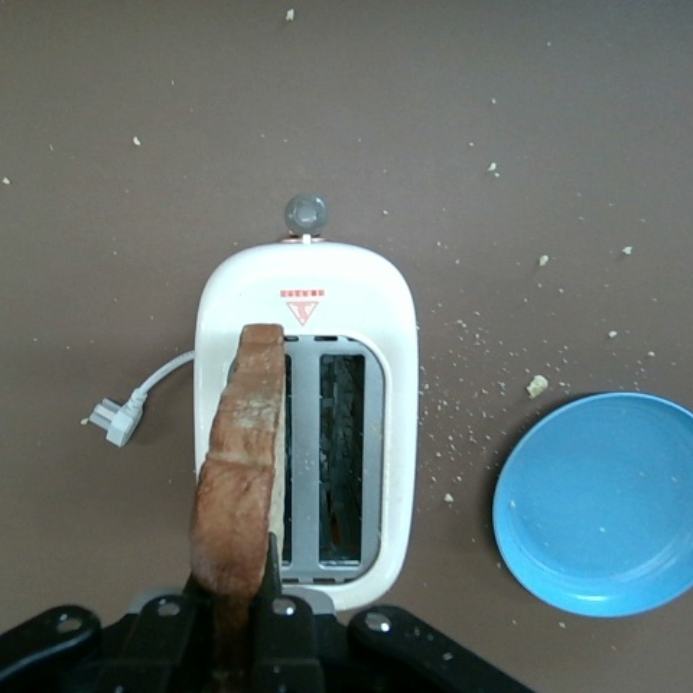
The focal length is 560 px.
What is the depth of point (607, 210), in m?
0.449
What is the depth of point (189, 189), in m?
0.456
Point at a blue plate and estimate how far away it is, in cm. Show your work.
Position in the image: (611, 503)
Edge pixels: (612, 393), (612, 617)
Apparent size = 617 − 393 = 224 px
True size ≈ 19.7 cm
Depth = focal length × true size / apparent size = 560 × 19.7 / 224 = 49.2 cm
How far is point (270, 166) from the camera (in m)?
0.452
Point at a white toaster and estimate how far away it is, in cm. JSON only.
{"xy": [386, 311], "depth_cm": 30.9}
